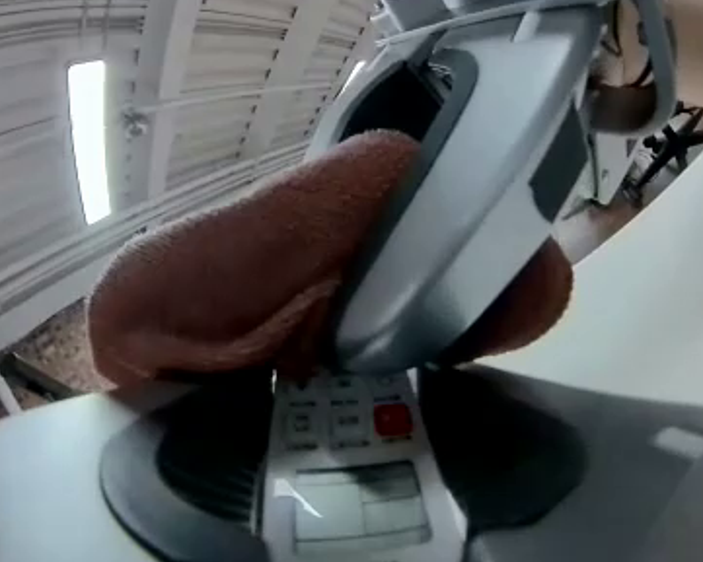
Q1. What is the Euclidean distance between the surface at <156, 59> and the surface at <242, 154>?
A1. Approximately 2.15 m.

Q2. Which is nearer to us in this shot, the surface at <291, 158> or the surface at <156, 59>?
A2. Going with the surface at <156, 59>.

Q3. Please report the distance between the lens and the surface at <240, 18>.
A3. Approximately 1.73 m.

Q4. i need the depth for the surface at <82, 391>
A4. Somewhere near 1.75 m.

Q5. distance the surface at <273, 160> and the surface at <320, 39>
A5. Looks like 1.65 m.

